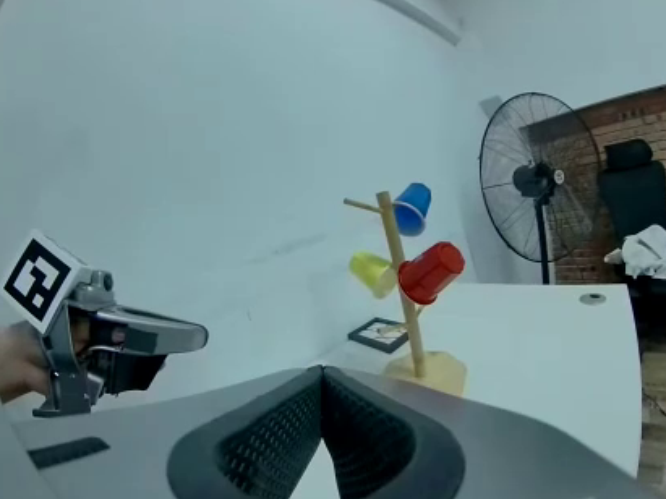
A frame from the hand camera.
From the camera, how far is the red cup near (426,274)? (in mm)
311 mm.
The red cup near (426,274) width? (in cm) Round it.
5 cm.
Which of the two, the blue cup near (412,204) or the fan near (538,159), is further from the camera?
The fan.
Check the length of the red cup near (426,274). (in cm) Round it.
9 cm.
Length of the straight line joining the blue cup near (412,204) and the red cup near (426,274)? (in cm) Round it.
12 cm.
